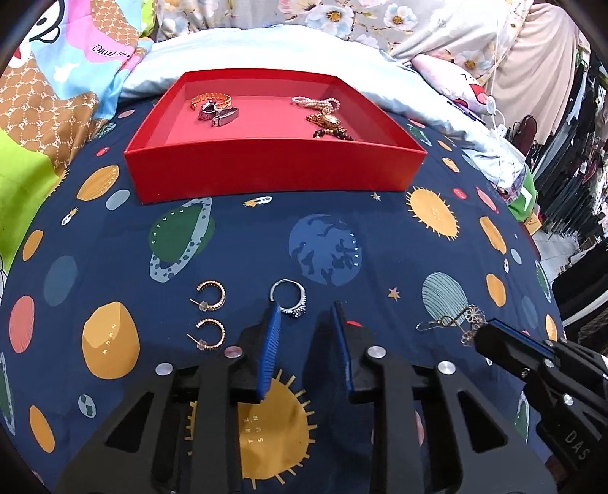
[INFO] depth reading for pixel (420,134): 346 mm
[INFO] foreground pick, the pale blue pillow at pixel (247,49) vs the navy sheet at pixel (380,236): the navy sheet
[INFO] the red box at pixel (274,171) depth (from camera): 159 mm
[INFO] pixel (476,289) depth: 164 mm
